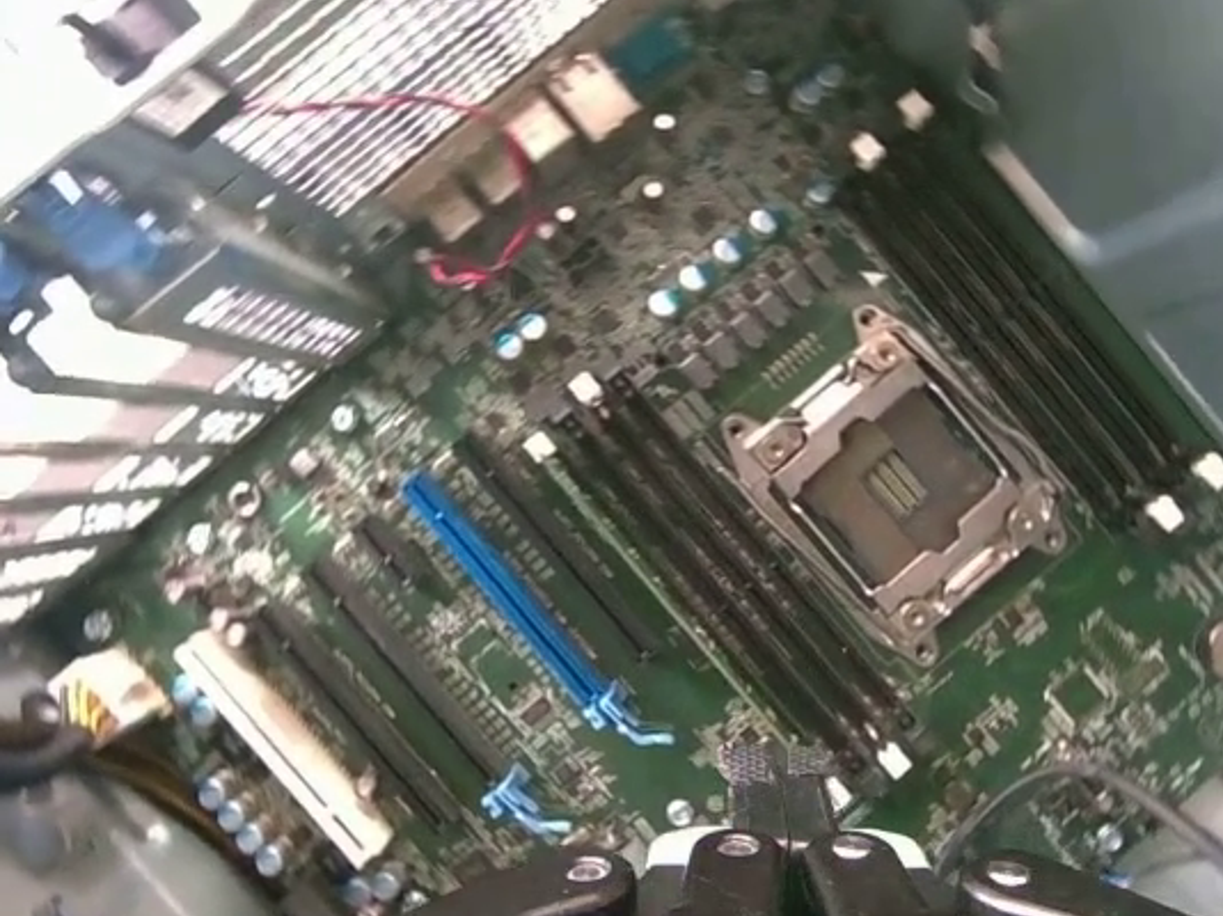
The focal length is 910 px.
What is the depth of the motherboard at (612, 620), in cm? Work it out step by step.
True size ≈ 32.2 cm
Edge pixels: (273, 876), (1076, 271)
Size in pixels = √((1076 - 273)² + (876 - 271)²) = 1005 px
Distance from the camera = focal length · true size / size in pixels = 910 · 32.2 / 1005 = 29.2 cm
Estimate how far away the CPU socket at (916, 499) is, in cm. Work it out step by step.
True size ≈ 8.4 cm
Edge pixels: (815, 385), (988, 580)
Size in pixels = √((988 - 815)² + (580 - 385)²) = 261 px
Distance from the camera = focal length · true size / size in pixels = 910 · 8.4 / 261 = 29.3 cm
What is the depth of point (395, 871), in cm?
28.2
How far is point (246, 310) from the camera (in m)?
0.209
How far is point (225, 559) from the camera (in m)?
0.286
